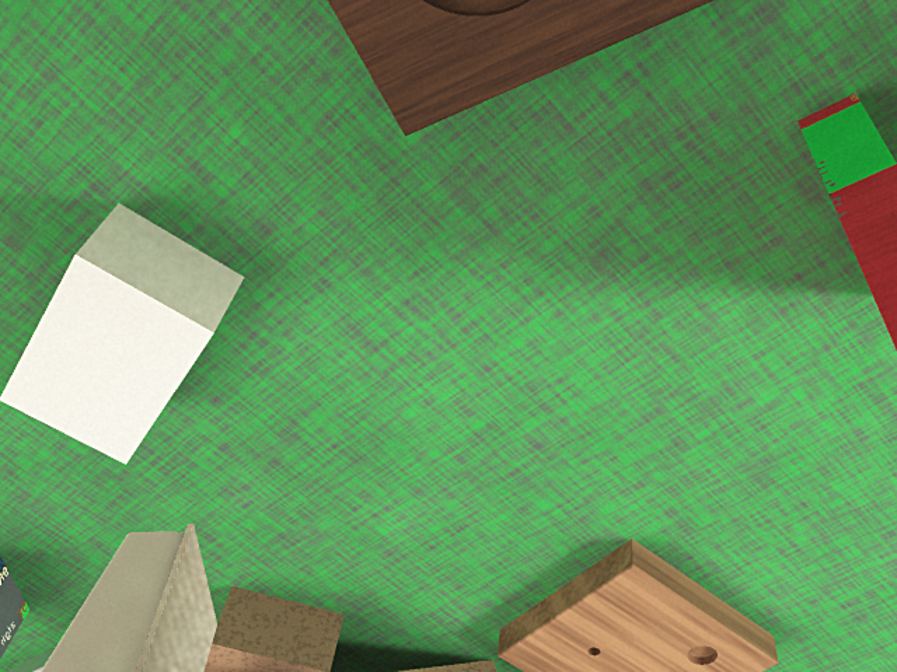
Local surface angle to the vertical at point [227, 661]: 90°
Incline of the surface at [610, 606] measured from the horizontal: 0°
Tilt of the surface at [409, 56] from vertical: 90°
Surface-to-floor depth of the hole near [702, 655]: 0.3 centimeters
